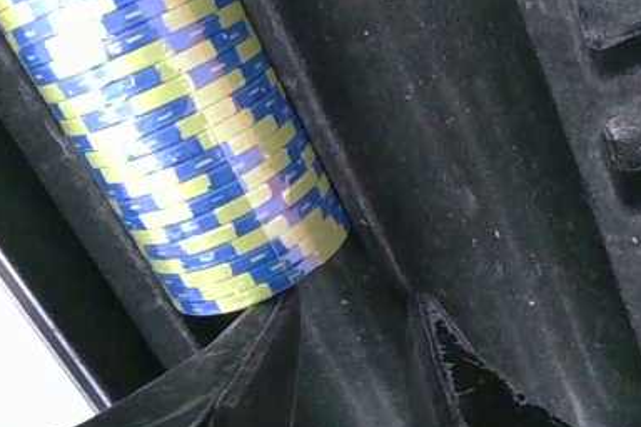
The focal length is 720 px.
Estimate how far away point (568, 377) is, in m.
0.167
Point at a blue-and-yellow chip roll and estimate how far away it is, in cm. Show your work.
Location: (164, 107)
Endpoints: (88, 165), (274, 72)
Apparent size = √((274 - 88)² + (165 - 72)²) = 208 px
Real size ≈ 3.6 cm
Depth = focal length · real size / apparent size = 720 · 3.6 / 208 = 12.5 cm
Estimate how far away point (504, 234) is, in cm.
15.2
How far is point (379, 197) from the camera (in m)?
0.144
